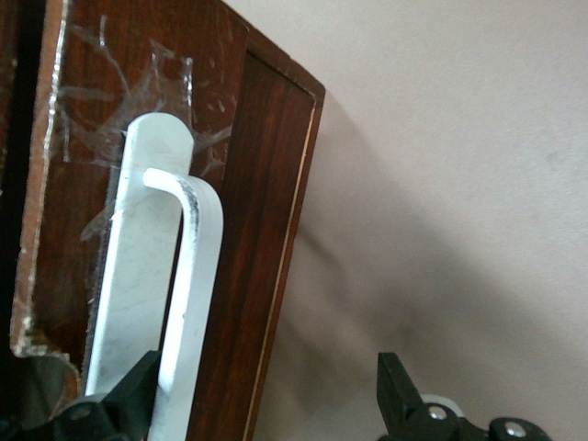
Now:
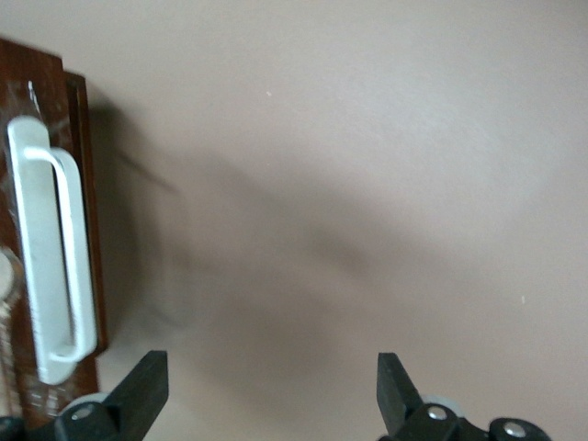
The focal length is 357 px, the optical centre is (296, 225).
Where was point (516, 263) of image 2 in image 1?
out of view
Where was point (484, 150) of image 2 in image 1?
out of view
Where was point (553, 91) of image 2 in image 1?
out of view
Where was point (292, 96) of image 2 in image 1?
out of view
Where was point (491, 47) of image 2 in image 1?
out of view
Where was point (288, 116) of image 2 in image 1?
out of view
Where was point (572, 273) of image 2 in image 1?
out of view
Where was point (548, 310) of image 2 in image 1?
out of view
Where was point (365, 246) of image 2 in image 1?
out of view
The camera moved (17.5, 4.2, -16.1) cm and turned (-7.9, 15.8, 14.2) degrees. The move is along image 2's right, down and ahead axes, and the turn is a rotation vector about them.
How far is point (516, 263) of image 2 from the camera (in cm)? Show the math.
Same point in image 1: out of view, so can't triangulate
Depth ~ 34.5 cm
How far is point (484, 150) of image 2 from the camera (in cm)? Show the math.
Same point in image 1: out of view, so can't triangulate
Depth ~ 33.0 cm
